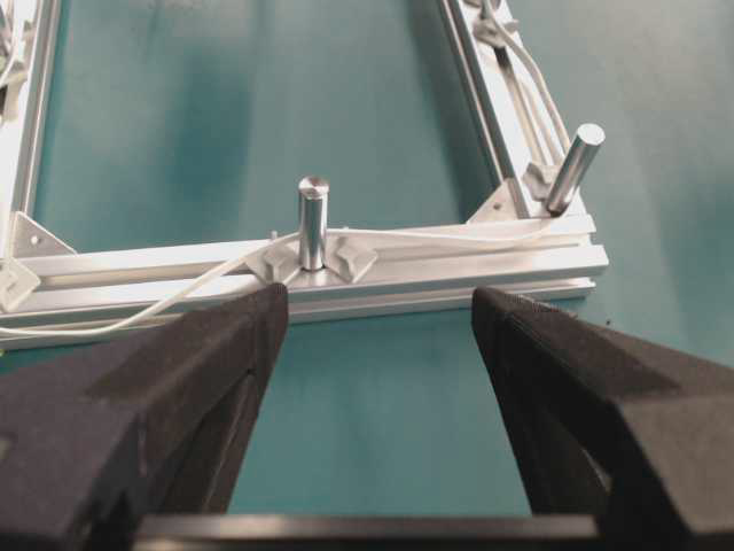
<question>Depth order question: does the spot at x=248, y=158 come after the spot at x=483, y=467 going away from the camera?</question>
<answer>yes</answer>
<question>How far from the camera would you say the upright pin near x=313, y=224 is?</question>
<answer>I'd say 304 mm.</answer>
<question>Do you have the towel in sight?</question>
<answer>no</answer>
<question>I'm wondering how far the spot at x=507, y=489 is from the spot at x=184, y=203.</question>
<answer>Roughly 214 mm.</answer>
